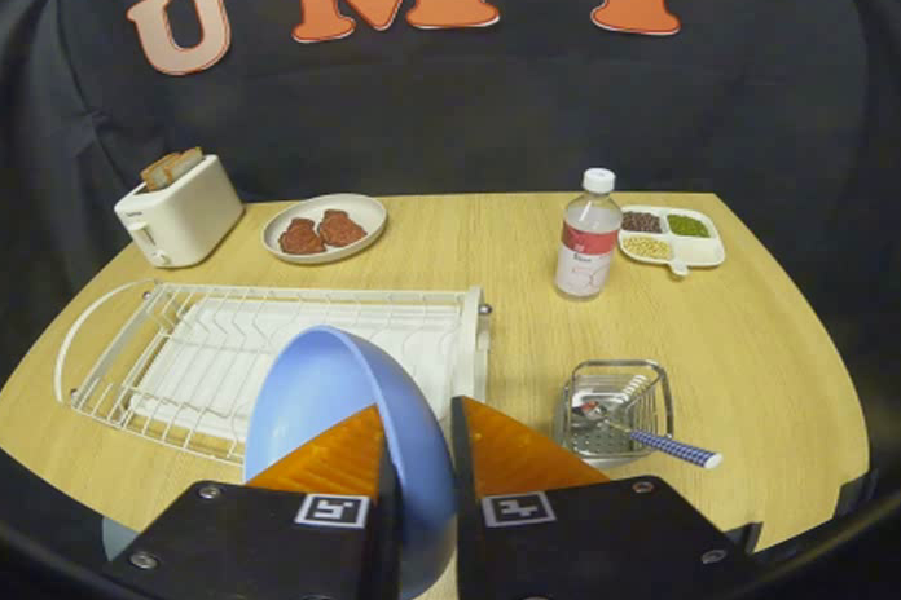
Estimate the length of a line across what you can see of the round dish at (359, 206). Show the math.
Physical span: about 19.7 cm
Opposite edges: (264, 244), (386, 214)
Span in pixels = sqrt((386 - 264)^2 + (244 - 214)^2) = 126 px
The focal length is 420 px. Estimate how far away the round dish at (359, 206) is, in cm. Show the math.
Distance from the camera = focal length * physical span / span in pixels = 420 * 19.7 / 126 = 65.7 cm
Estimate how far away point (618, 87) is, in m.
0.552
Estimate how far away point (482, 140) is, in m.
0.657
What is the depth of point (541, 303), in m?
0.480
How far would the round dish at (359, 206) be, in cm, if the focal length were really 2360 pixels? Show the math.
Distance from the camera = focal length * physical span / span in pixels = 2360 * 19.7 / 126 = 369.0 cm
